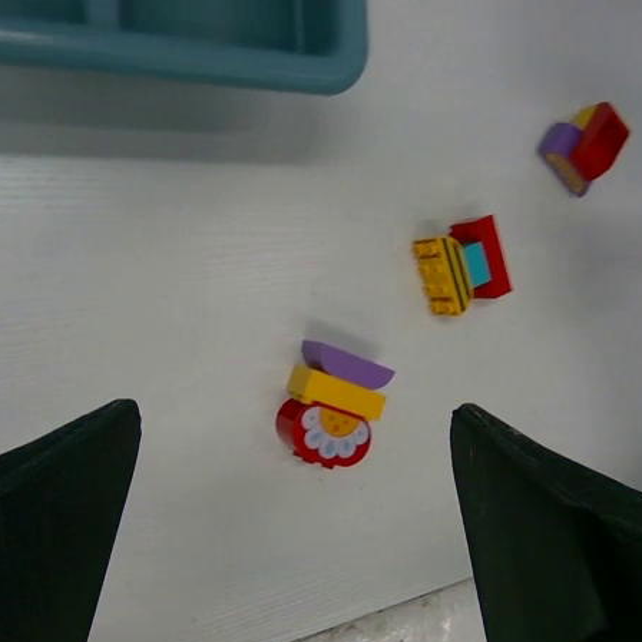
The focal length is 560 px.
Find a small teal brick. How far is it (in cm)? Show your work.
Pixel: (475, 251)
Opposite edges: (472, 244), (482, 283)
Apparent size = sqrt((482 - 472)^2 + (283 - 244)^2) = 40 px
Real size ≈ 3.1 cm
Distance = focal length * real size / apparent size = 560 * 3.1 / 40 = 43.4 cm
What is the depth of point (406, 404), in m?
0.446
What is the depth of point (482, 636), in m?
0.499
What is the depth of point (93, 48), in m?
0.252
